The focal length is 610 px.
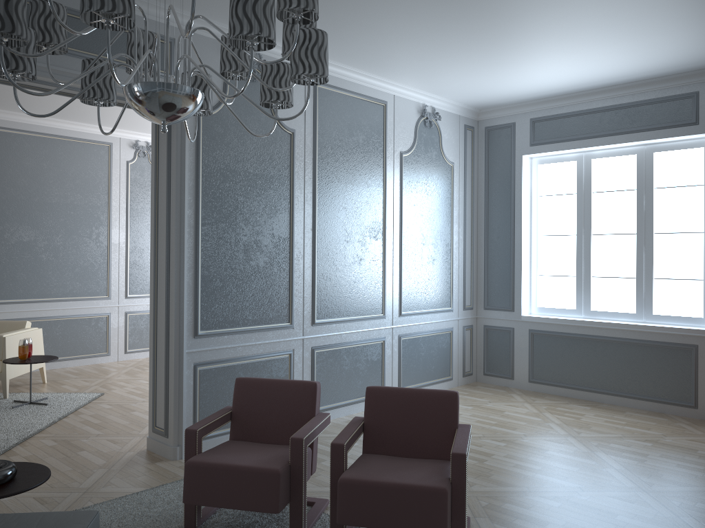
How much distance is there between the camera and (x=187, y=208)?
12.5ft

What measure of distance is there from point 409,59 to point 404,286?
75.4 inches

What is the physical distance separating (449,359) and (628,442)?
6.40ft

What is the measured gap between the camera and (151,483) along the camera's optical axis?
11.0 feet

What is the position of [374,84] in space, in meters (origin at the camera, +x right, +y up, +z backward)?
(0.19, 1.40, -5.06)

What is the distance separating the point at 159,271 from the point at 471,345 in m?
3.40

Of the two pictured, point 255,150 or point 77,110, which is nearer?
point 255,150

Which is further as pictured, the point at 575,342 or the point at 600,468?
the point at 575,342

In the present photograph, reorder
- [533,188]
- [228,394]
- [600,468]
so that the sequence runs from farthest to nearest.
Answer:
[533,188], [228,394], [600,468]

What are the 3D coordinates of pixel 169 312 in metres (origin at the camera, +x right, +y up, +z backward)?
(-1.14, -0.37, -3.80)

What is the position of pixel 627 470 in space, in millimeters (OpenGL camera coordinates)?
(1635, -1293, -3628)

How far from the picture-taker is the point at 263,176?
4231 millimetres

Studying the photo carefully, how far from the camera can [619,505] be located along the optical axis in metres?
3.11

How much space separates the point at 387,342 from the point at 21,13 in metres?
4.09

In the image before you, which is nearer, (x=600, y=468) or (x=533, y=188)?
(x=600, y=468)

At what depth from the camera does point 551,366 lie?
18.5ft

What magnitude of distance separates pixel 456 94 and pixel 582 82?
3.51 feet

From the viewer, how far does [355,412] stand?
4906 mm

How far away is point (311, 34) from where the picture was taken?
5.86 ft

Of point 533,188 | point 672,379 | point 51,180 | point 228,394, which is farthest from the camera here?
point 51,180

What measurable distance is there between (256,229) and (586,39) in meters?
2.58

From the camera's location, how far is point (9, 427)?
4401 mm

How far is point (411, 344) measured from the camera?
5431 mm
